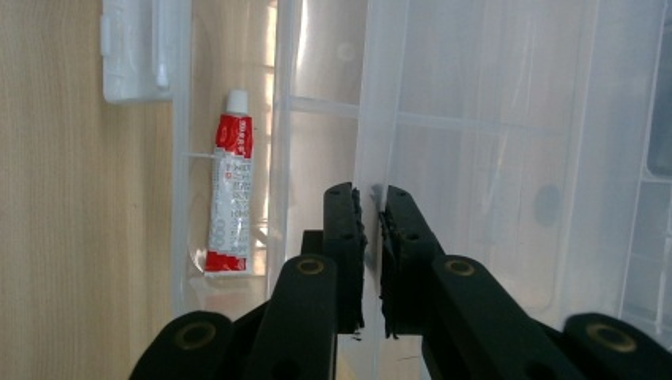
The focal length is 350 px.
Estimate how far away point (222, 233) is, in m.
0.24
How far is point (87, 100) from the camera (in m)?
0.21
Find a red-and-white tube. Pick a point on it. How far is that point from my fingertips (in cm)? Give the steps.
Where the fingertips would meet: pixel (362, 209), depth: about 11.2 cm
Red-and-white tube: pixel (230, 193), depth: about 23.5 cm
Forward = object depth - fingertip depth = 23.5 - 11.2 = 12.3 cm
Right of the fingertips: about -8.0 cm
Down from the fingertips: about -0.4 cm
Straight-line distance = sqrt(forward^2 + right^2 + down^2) = sqrt(12.3^2 + (-8.0)^2 + (-0.4)^2) = 14.7 cm
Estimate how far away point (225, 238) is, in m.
0.24
